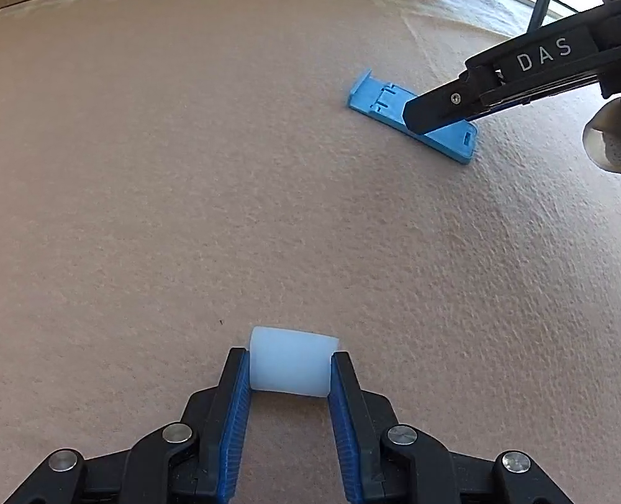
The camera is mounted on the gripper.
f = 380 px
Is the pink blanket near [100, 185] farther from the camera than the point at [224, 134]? No
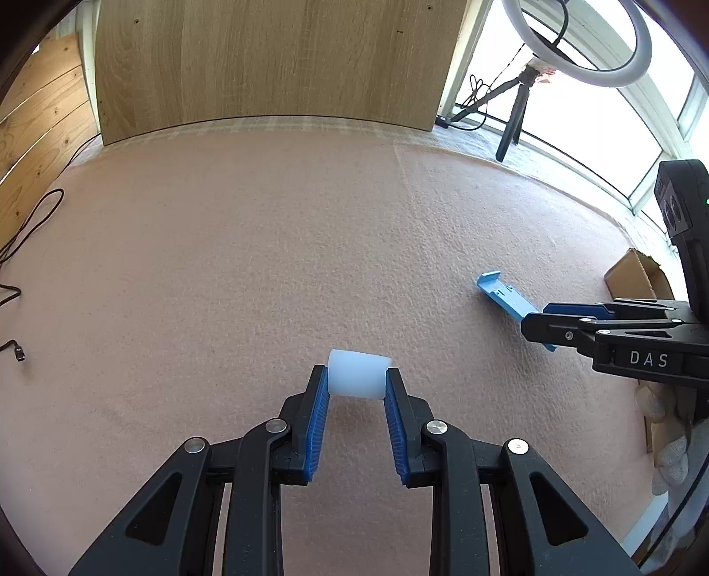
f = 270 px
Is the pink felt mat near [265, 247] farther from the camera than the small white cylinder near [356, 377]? Yes
